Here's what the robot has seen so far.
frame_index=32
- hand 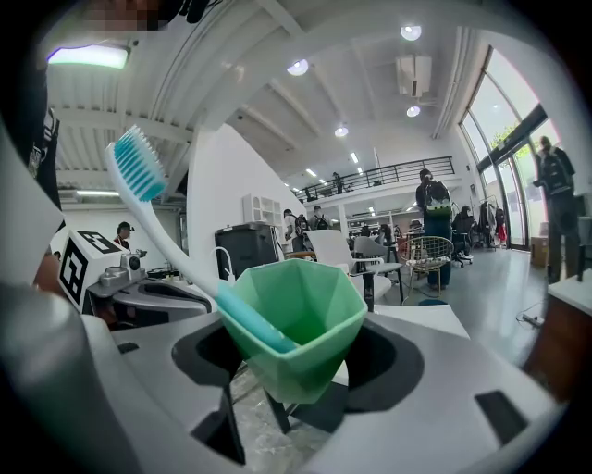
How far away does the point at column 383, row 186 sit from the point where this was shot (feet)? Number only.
15.9
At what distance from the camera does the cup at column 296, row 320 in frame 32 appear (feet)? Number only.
0.4
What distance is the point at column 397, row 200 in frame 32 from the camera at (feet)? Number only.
17.1
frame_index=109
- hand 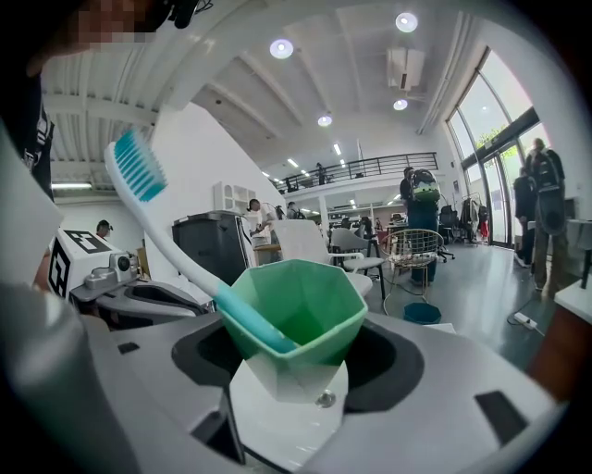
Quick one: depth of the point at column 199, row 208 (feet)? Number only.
6.6
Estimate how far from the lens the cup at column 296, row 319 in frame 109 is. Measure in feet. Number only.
0.4
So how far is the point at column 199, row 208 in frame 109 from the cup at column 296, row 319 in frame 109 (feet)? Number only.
8.4
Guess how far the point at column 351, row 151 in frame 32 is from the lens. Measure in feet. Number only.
17.5
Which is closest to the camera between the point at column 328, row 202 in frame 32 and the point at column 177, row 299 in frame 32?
point at column 177, row 299 in frame 32
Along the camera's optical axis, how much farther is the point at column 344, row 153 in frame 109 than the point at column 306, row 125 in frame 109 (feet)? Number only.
2.7
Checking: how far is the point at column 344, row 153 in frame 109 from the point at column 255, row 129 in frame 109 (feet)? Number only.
13.3
